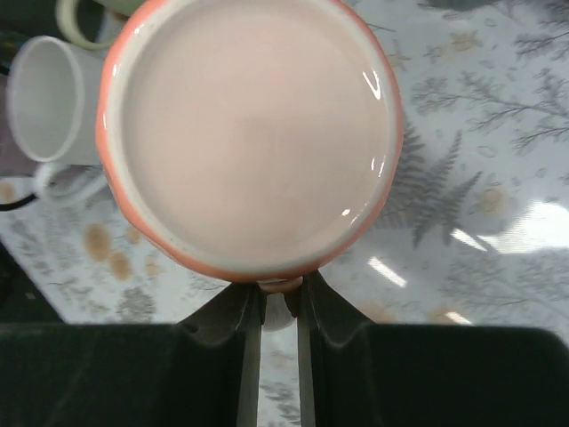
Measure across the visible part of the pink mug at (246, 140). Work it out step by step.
Real span ≈ 7.5 cm
Endpoints: (96, 140), (402, 140)
Span in pixels = 402 − 96 = 306 px
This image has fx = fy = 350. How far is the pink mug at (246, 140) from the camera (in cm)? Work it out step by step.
Distance from the camera = focal length × real span / span in pixels = 350 × 7.5 / 306 = 8.6 cm
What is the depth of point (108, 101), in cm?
7.7
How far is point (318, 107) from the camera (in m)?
0.087
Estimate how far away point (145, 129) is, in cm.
8.1
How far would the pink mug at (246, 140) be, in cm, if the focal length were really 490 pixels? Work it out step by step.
Distance from the camera = focal length × real span / span in pixels = 490 × 7.5 / 306 = 12.0 cm
